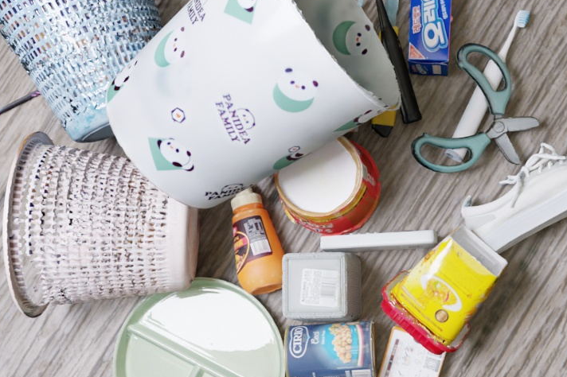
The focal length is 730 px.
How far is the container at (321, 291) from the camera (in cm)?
91.4
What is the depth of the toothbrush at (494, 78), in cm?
96.9
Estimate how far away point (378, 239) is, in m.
0.93
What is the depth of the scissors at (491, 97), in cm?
94.2
